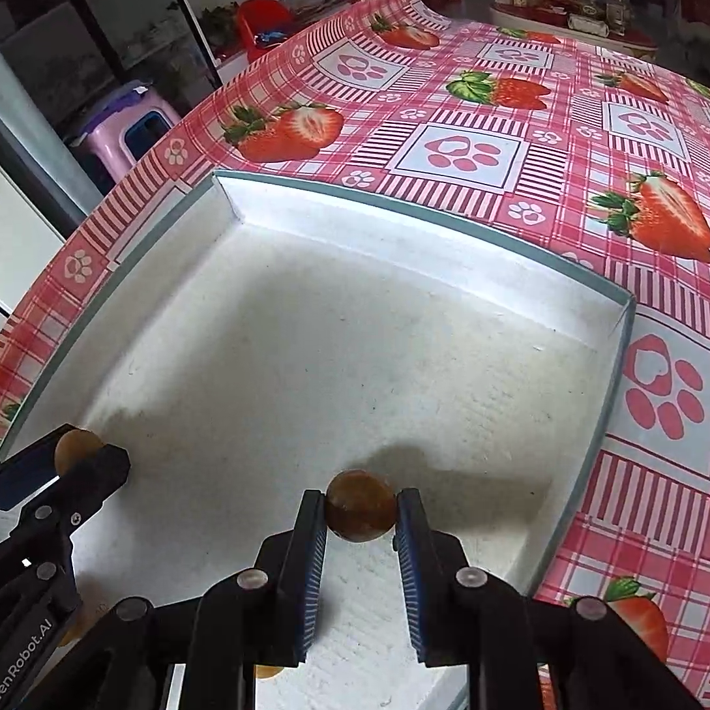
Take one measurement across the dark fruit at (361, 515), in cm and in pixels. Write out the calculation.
True size: about 2.2 cm
Opposite edges: (361, 469), (361, 541)
Apparent size = 541 - 469 = 72 px
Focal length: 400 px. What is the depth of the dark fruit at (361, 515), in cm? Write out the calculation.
Distance = focal length * true size / apparent size = 400 * 2.2 / 72 = 12.2 cm
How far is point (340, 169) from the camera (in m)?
0.216
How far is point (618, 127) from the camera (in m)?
0.200
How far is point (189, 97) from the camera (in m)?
1.306
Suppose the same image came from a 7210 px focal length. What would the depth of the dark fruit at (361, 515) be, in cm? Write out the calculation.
Distance = focal length * true size / apparent size = 7210 * 2.2 / 72 = 220.3 cm
